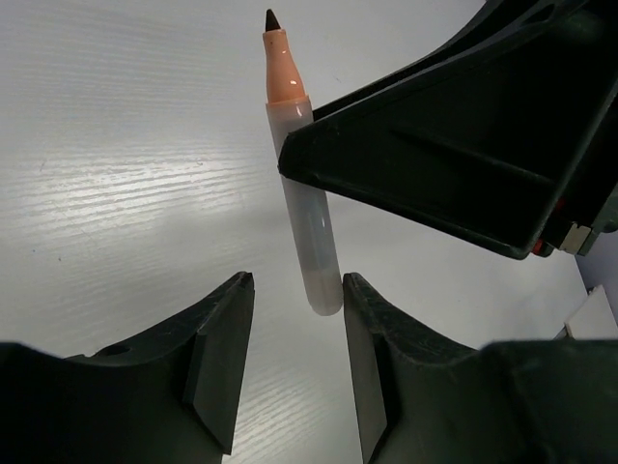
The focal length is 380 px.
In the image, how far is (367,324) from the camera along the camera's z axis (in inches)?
3.57

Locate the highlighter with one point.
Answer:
[313, 242]

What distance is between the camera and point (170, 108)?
238 millimetres

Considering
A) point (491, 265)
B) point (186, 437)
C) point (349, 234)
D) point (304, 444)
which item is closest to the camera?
point (186, 437)

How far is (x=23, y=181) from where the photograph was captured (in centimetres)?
18.3

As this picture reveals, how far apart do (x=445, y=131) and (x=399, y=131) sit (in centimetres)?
1.3

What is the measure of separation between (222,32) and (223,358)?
10.16 inches

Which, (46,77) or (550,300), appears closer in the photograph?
(46,77)

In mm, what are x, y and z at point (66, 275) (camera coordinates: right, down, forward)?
(-121, 18, 185)

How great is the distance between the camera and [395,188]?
11.5cm

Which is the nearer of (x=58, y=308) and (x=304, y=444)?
(x=58, y=308)

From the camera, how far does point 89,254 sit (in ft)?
0.633

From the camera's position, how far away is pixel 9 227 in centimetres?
17.6

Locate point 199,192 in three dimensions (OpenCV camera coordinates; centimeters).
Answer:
(-7.1, -2.8, 23.8)

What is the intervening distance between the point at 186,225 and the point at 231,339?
0.444ft

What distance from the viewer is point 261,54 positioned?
0.294 meters

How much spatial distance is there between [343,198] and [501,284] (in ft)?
0.818

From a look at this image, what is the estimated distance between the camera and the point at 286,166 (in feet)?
0.381
